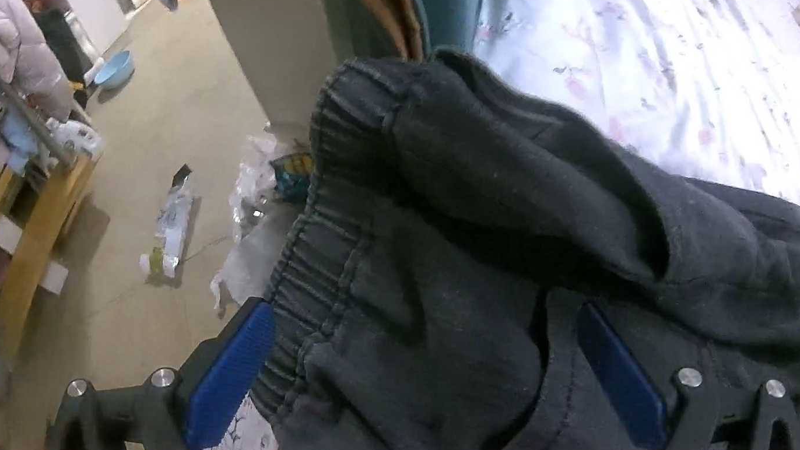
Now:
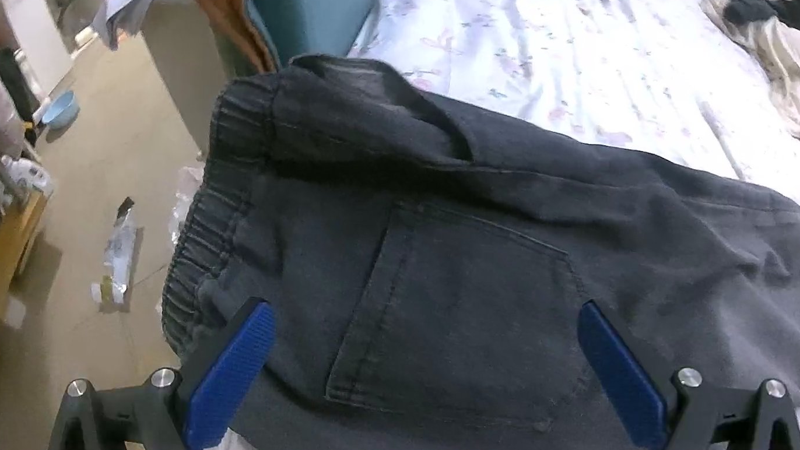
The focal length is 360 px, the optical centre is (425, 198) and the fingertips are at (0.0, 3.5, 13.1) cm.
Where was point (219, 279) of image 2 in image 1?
[332, 341]
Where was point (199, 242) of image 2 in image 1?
[301, 287]
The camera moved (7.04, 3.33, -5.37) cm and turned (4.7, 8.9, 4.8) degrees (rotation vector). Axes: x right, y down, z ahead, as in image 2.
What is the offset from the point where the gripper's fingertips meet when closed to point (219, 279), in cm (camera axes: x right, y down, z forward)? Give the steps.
Same point in image 1: (332, 341)
Lens distortion: large, but it has little effect on this depth
Corrected for the turn = (332, 341) rotated by (-4.7, -8.9, -4.8) degrees = (279, 396)
Parallax in y = 396 - 279 = 117 px
Pixels from centre = 396 - 198 = 198 px
Depth = (focal length * move down - pixels from centre * move ahead) / parallax = (360 * 3.33 - 198 * (-5.37)) / 117 = (1198.8 - (-1063.26)) / 117 = 2262.06 / 117 = 19.3 cm
Right of the camera: about -12.8 cm
Down from the camera: about 5.1 cm
Offset = (right, down, depth) - fingertips = (-12.8, 5.1, 19.3) - (0.0, 3.5, 13.1) = (-12.8, 1.6, 6.2) cm
Between the fingers? no
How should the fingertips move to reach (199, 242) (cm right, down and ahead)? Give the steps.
Same point in image 1: (301, 287)
Lens distortion: large, but it has little effect on this depth
Corrected for the turn = (301, 287) rotated by (-4.7, -8.9, -4.8) degrees = (240, 340)
Parallax in y = 340 - 242 = 98 px
Pixels from centre = 340 - 198 = 142 px
Depth = (focal length * move down - pixels from centre * move ahead) / parallax = (360 * 3.33 - 142 * (-5.37)) / 98 = (1198.8 - (-762.54)) / 98 = 1961.34 / 98 = 20.0 cm
Right of the camera: about -14.8 cm
Down from the camera: about 2.9 cm
Offset = (right, down, depth) - fingertips = (-14.8, 2.9, 20.0) - (0.0, 3.5, 13.1) = (-14.8, -0.6, 6.9) cm
Between the fingers? no
